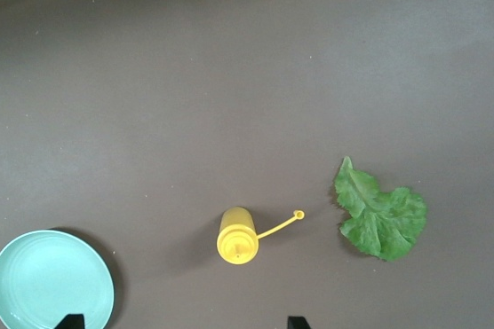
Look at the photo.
(1) In a left-right mirrored copy of the photo, which side of the yellow squeeze bottle near 238,239 is the leaf on, left or right?
Solution: left
(2) Starting at the middle of the photo, does the path to the leaf head away from or towards the right border?
Solution: towards
